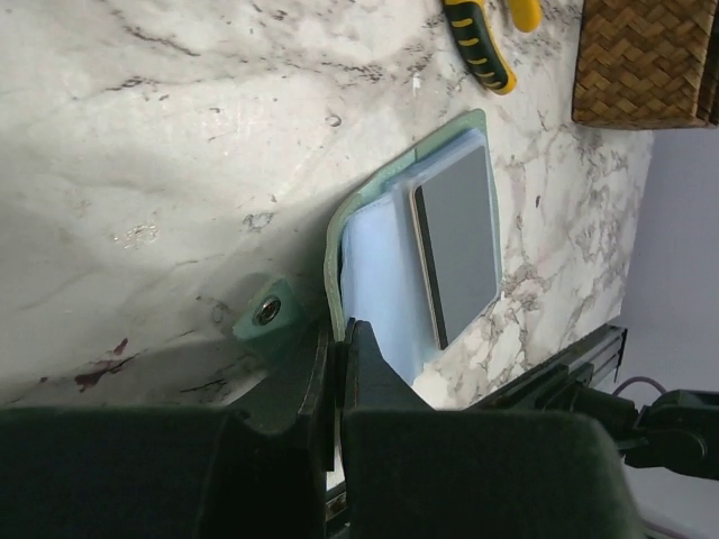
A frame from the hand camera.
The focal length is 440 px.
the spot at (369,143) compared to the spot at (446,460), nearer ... The spot at (446,460).
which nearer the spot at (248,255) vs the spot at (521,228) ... The spot at (248,255).
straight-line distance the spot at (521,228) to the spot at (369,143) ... 17.4 centimeters.
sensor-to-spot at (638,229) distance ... 67.5 centimeters.
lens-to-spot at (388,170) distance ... 17.5 centimeters.
